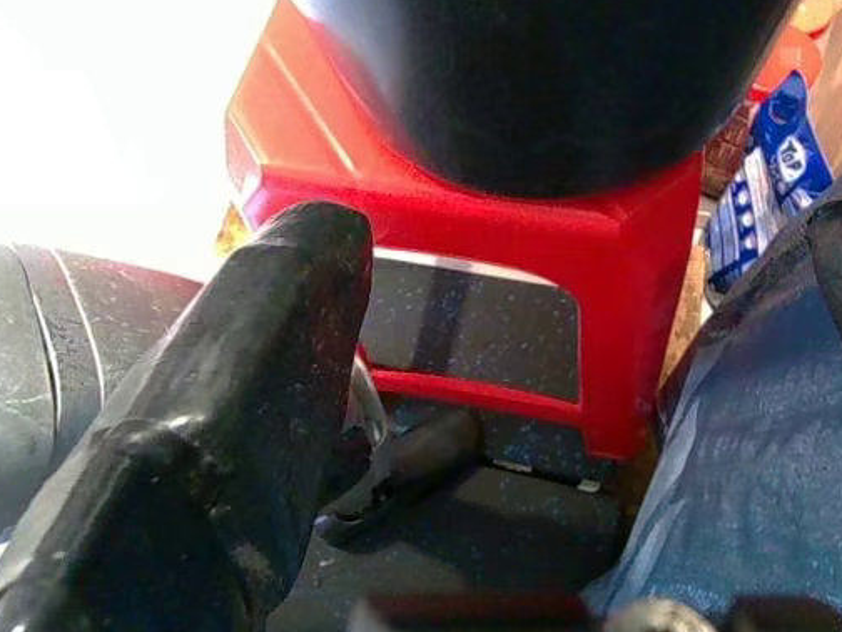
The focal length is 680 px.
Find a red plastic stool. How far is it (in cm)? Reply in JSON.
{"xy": [304, 141], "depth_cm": 36.7}
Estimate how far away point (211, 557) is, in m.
0.06
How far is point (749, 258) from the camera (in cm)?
81.5
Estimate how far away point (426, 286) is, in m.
0.77
